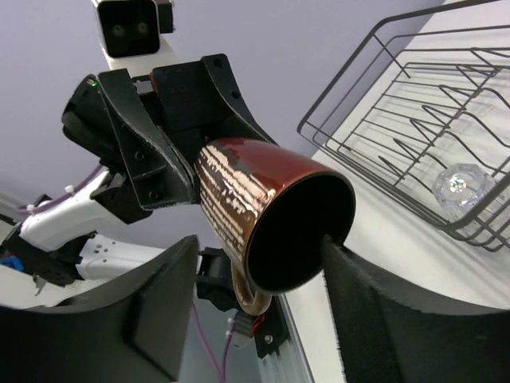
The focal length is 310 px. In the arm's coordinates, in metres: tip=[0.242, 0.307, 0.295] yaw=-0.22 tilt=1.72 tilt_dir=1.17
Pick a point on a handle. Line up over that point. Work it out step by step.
Handle: pixel (256, 305)
Going straight down, the gripper lands at: (258, 234)
Gap right in the picture ≈ -0.035 m
Gap up in the picture ≈ -0.008 m
Picture right, in the arm's axes = (cos(yaw), sin(yaw)) = (cos(-0.22), sin(-0.22)) = (0.976, -0.218)
Picture up, in the arm's axes = (-sin(yaw), cos(yaw)) = (0.218, 0.976)
Move = gap right × picture right + gap up × picture up = -0.035 × (0.976, -0.218) + (-0.008) × (0.218, 0.976) = (-0.036, 0.000) m
New position = tip + move = (0.242, 0.307) + (-0.036, 0.000) = (0.206, 0.307) m
Length of the move = √((-0.036)² + 0.000²) = 0.036 m
Lined up before the move (within 0.02 m)? 0.036 ≥ 0.02, so no
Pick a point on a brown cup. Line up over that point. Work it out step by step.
Brown cup: pixel (272, 203)
Going straight down, the gripper lands at: (258, 234)
Gap right in the picture ≈ 0.022 m
Gap up in the picture ≈ -0.008 m, ignoring height (the point only appears above the landing spot because of the viewpoint)
Picture right, in the arm's axes = (cos(yaw), sin(yaw)) = (cos(-0.22), sin(-0.22)) = (0.976, -0.218)
Picture up, in the arm's axes = (-sin(yaw), cos(yaw)) = (0.218, 0.976)
Move = gap right × picture right + gap up × picture up = 0.022 × (0.976, -0.218) + (-0.008) × (0.218, 0.976) = (0.020, -0.013) m
New position = tip + move = (0.242, 0.307) + (0.020, -0.013) = (0.262, 0.294) m
Length of the move = √(0.020² + (-0.013)²) = 0.024 m
Lined up before the move (within 0.02 m)? 0.024 ≥ 0.02, so no
